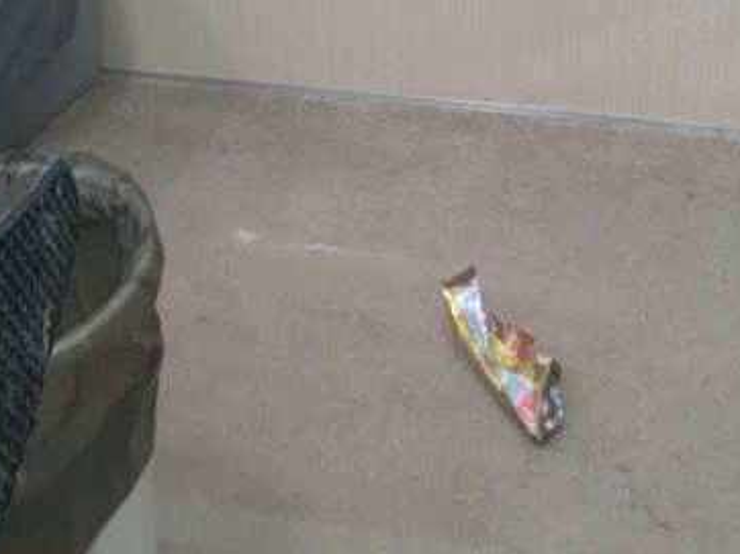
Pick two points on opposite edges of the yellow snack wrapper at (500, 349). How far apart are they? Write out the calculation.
True size: about 19.1 cm
Endpoints: (442, 280), (562, 422)
Apparent size = sqrt((562 - 442)^2 + (422 - 280)^2) = 186 px
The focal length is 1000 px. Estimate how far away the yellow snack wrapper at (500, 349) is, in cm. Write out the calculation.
Distance = focal length * true size / apparent size = 1000 * 19.1 / 186 = 102.7 cm
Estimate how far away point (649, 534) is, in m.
0.861
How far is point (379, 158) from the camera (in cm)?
142.8
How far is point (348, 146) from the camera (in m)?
1.463
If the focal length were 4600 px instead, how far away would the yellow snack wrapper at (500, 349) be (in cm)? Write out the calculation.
Distance = focal length * true size / apparent size = 4600 * 19.1 / 186 = 472.4 cm
